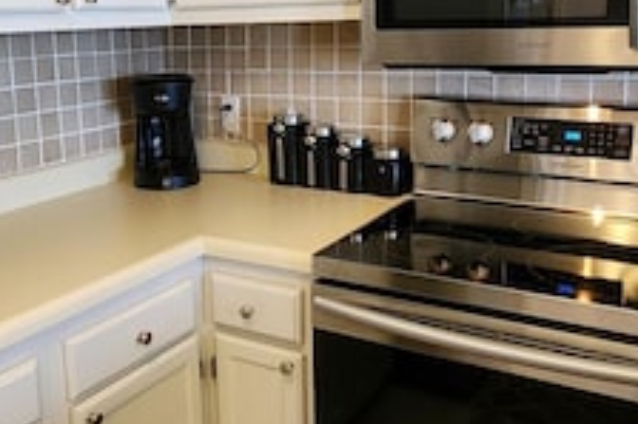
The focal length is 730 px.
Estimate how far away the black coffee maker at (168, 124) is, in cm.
209.6
